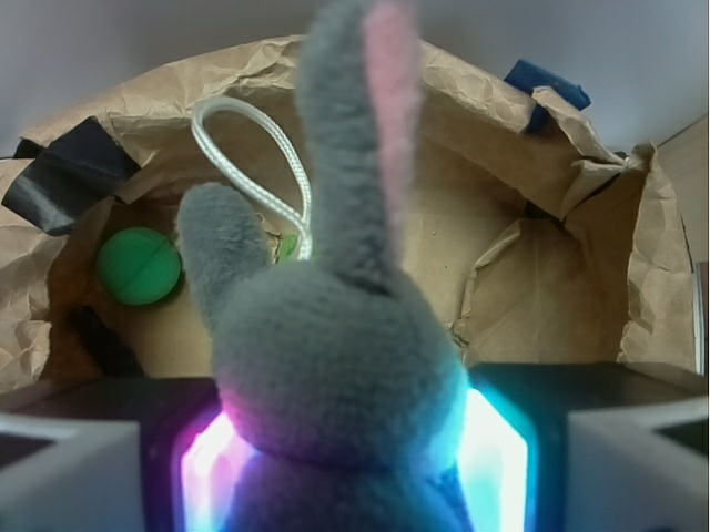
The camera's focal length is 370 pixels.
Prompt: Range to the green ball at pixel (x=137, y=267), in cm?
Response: approx. 17.6cm

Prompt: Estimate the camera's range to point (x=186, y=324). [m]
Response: approx. 0.205m

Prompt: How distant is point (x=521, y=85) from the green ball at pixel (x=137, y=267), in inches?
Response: approx. 7.0in

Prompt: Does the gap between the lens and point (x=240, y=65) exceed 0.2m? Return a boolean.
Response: false

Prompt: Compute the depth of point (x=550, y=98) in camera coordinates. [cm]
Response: approx. 10.1cm

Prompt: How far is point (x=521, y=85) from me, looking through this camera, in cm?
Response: approx. 11.0cm

